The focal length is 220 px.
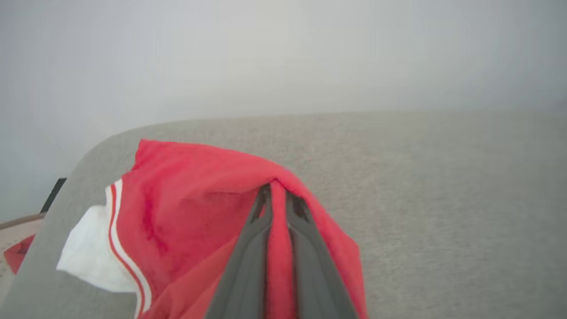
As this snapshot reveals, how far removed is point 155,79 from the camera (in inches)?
15.95

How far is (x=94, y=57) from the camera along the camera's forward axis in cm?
36.7

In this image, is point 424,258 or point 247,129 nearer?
point 424,258

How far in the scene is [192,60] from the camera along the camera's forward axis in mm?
383

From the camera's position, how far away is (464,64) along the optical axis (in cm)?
41.3

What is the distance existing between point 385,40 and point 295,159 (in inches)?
11.95

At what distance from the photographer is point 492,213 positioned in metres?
0.20

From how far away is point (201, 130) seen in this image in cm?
28.1

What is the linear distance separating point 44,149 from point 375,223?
2.557 ft

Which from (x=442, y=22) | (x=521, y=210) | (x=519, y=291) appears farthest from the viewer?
(x=442, y=22)

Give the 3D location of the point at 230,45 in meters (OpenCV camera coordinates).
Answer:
(-0.092, -0.213, 0.369)

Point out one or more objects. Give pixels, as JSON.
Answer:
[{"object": "garment", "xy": [186, 208]}, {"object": "white cuff", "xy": [88, 247]}]

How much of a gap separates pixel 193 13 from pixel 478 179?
0.45 metres

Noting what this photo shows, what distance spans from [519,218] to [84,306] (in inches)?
15.40

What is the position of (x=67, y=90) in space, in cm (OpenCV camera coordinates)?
(-42.9, -15.7, 40.8)

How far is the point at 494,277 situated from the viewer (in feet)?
0.54

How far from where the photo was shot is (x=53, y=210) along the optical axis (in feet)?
0.72

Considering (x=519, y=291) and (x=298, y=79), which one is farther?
(x=298, y=79)
